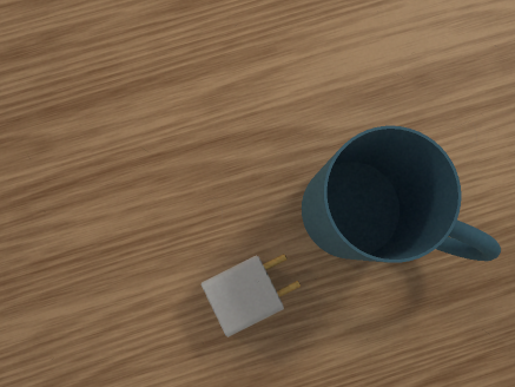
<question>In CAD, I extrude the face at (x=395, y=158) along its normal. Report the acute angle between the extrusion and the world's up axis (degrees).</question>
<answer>88</answer>
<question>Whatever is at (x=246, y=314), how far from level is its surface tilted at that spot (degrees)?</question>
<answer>1</answer>
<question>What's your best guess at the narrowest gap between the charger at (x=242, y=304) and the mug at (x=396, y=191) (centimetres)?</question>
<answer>2.1</answer>
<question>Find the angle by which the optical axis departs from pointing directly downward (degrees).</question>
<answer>8</answer>
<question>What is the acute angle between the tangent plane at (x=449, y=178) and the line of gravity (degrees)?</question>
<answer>2</answer>
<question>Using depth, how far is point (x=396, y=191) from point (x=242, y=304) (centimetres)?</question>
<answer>12.7</answer>
